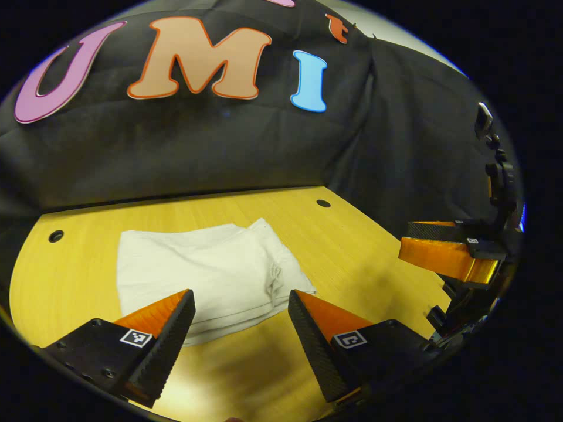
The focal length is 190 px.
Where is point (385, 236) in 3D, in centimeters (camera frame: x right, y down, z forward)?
(32.9, 8.5, 52.1)

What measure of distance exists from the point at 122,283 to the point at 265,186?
19.22 inches

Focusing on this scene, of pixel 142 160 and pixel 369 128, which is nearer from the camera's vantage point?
pixel 142 160

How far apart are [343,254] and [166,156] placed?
48.1cm

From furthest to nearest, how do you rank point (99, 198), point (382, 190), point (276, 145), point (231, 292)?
point (382, 190)
point (276, 145)
point (99, 198)
point (231, 292)

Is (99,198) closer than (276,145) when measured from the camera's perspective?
Yes

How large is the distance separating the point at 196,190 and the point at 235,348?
428mm

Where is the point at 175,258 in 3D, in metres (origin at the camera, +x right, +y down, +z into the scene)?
(-0.171, 0.089, 0.263)

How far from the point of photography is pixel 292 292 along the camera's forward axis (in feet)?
0.421

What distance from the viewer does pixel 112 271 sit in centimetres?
19.9

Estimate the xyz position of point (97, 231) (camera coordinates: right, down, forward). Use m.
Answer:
(-0.391, 0.049, 0.257)

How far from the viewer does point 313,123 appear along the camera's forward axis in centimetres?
51.4

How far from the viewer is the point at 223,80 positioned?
0.987ft

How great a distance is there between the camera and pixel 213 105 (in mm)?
334

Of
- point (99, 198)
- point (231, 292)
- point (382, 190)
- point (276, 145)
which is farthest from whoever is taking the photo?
point (382, 190)

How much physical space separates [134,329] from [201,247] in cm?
27.2

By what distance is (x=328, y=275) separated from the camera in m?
0.335

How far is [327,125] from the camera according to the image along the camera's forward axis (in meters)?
0.546

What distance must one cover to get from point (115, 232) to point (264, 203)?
1.279ft

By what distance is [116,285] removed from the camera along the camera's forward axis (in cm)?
17.9

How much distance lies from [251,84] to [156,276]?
487 mm

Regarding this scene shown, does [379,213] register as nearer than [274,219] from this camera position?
No

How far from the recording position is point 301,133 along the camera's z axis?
0.517 metres
